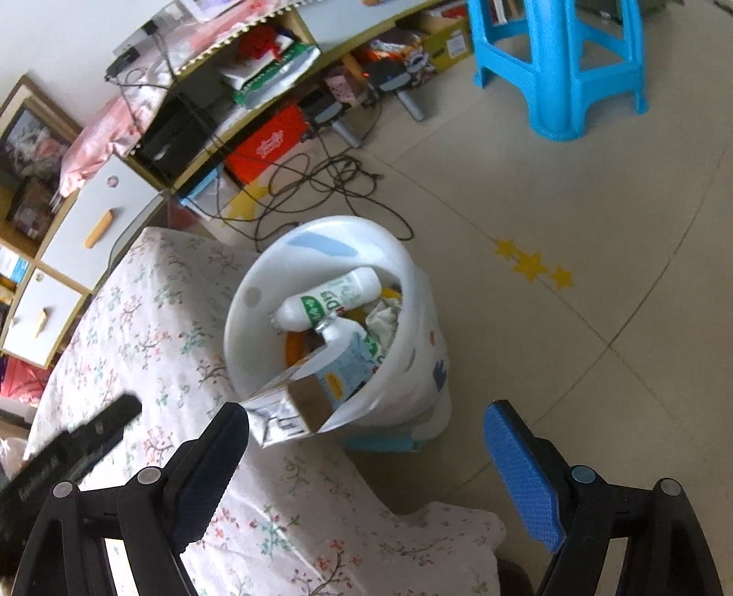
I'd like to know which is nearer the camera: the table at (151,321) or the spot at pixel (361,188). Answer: table at (151,321)
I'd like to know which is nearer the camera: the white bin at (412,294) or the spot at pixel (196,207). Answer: white bin at (412,294)
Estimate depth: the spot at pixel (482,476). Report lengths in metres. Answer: 0.374
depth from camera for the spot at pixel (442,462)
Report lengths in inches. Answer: 15.8
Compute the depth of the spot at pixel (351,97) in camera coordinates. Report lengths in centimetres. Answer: 75.9
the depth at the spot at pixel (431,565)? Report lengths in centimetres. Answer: 18.7
